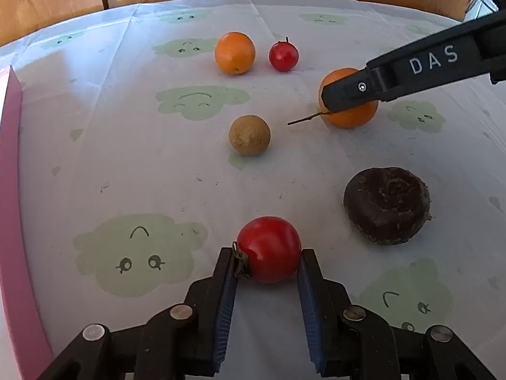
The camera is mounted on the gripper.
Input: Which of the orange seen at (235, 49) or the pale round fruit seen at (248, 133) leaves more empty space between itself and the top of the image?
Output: the pale round fruit
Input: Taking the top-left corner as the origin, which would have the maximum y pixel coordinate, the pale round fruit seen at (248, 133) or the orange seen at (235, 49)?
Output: the pale round fruit
